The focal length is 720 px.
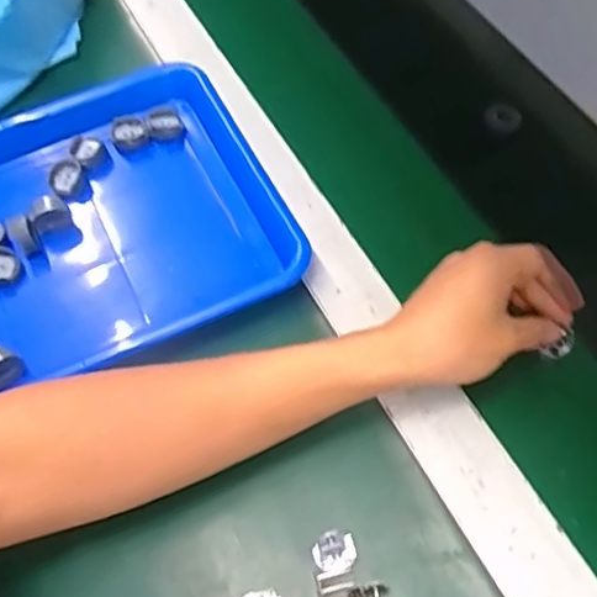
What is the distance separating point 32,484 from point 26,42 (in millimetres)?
418

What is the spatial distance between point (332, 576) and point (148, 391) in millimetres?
146

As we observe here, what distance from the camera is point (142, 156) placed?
59.1 cm

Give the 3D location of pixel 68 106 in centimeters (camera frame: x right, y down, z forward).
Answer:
(-18.7, -15.6, 60.0)

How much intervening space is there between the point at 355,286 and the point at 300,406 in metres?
0.130

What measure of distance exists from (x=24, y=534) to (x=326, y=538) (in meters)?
0.164

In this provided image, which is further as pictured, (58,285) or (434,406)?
(58,285)

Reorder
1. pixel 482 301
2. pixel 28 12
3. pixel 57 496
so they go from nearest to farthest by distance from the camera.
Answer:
1. pixel 57 496
2. pixel 482 301
3. pixel 28 12

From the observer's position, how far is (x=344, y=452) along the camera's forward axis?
0.437 m

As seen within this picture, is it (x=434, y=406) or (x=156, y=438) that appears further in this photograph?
(x=434, y=406)

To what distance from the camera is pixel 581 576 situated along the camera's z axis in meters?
0.385

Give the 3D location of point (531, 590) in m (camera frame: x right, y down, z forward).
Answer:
(0.127, 0.160, 0.381)

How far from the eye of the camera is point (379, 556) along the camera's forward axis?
0.402 m

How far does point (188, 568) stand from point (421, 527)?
0.447 ft

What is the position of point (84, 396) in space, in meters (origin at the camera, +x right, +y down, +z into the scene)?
(-0.113, 0.052, 0.382)

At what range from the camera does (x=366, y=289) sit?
0.507 m

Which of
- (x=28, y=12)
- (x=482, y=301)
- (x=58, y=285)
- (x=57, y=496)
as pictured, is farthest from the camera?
(x=28, y=12)

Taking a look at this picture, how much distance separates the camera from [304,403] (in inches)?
15.89

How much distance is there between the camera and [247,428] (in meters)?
0.399

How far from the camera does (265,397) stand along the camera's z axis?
1.293 feet

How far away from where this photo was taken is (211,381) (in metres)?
0.390

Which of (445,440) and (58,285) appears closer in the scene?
(445,440)

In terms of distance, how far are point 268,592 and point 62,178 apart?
0.350 meters
